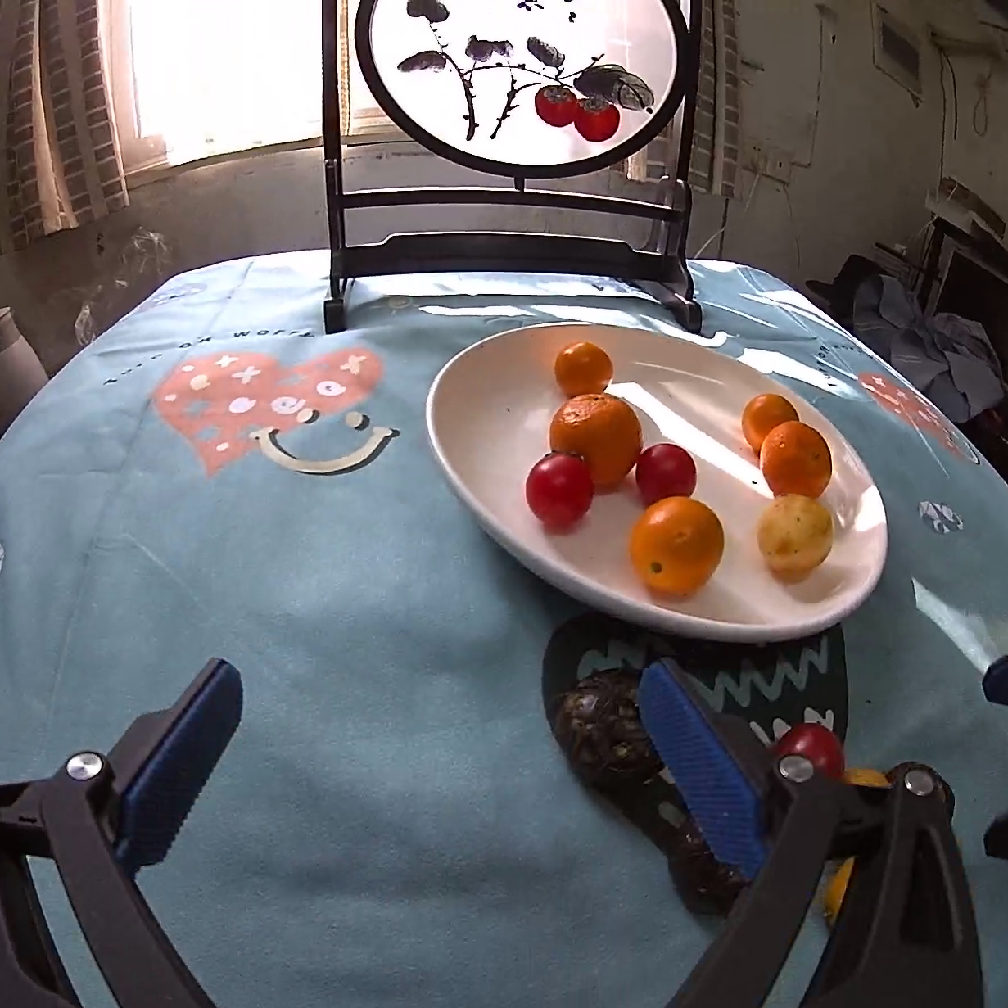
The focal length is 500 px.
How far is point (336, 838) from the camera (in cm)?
13.1
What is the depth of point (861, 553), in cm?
18.0
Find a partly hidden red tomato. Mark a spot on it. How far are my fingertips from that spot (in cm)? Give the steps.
Where the fingertips would meet: at (438, 650), depth ≈ 13.1 cm
Partly hidden red tomato: at (559, 485), depth ≈ 20.4 cm
Forward = object depth − fingertip depth = 20.4 − 13.1 = 7.3 cm
Right of the fingertips ≈ 5.0 cm
Down from the fingertips ≈ -4.8 cm
Distance = √(forward² + right² + down²) = √(7.3² + 5.0² + (-4.8)²) = 10.1 cm
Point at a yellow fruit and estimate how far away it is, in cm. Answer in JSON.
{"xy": [796, 530], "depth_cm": 17.7}
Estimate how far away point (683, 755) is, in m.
0.087
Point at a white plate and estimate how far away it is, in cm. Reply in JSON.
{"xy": [490, 404], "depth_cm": 27.9}
